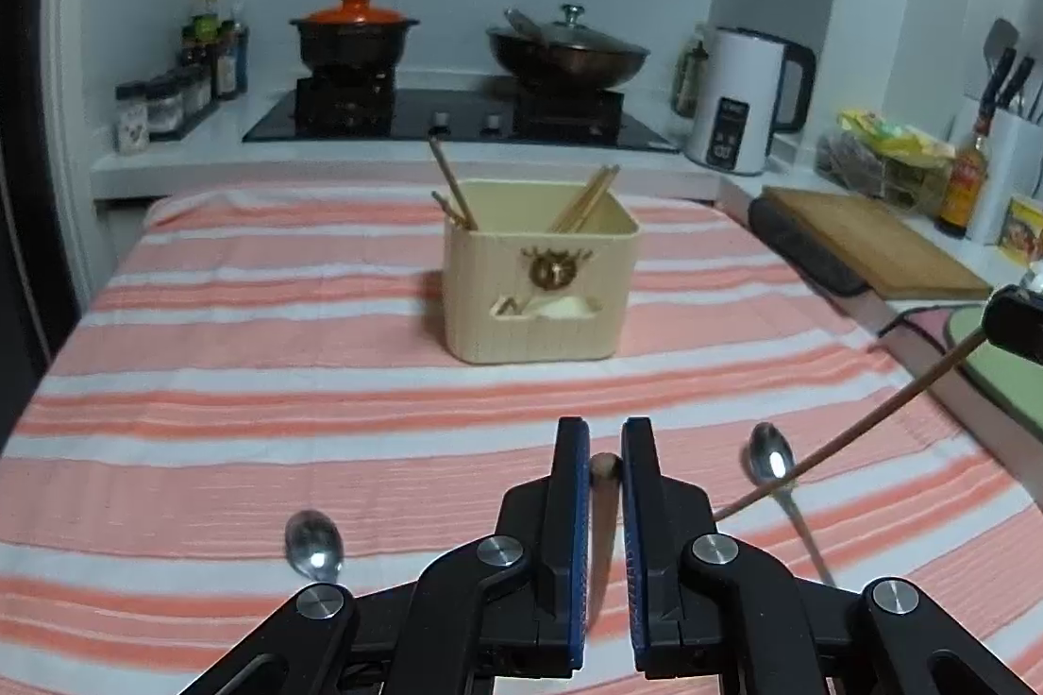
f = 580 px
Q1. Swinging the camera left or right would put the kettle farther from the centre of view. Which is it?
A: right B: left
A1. B

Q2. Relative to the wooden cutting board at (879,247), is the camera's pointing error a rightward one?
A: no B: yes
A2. A

